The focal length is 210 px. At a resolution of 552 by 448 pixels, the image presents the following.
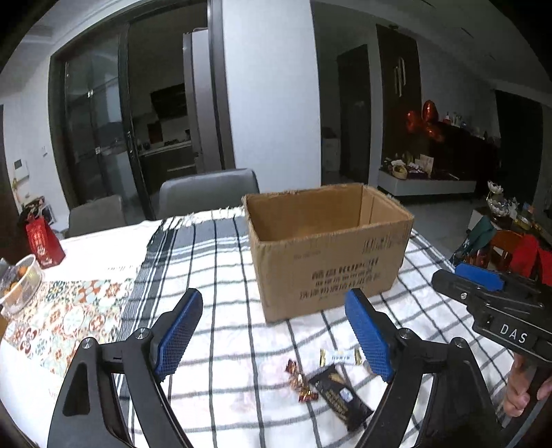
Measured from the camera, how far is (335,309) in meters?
0.32

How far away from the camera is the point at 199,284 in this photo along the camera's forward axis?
39.3 centimetres

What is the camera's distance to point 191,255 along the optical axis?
0.48m

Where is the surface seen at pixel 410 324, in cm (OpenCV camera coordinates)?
(22.0, 14.6, 26.8)

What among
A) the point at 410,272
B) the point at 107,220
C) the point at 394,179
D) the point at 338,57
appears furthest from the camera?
the point at 338,57

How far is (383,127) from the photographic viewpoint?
203.9cm

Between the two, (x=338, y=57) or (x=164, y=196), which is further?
(x=338, y=57)

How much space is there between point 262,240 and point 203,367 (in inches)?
9.63

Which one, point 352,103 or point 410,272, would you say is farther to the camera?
point 352,103

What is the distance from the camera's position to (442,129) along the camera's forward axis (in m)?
1.87

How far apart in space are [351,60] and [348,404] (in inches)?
138.89

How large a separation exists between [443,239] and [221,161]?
212.4 centimetres

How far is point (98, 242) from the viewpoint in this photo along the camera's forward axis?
0.57m

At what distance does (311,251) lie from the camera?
24.3 cm

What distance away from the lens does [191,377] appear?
0.23 meters

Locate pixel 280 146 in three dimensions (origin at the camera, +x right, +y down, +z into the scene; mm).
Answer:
(47, -583, 1326)

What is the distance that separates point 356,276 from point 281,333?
139mm
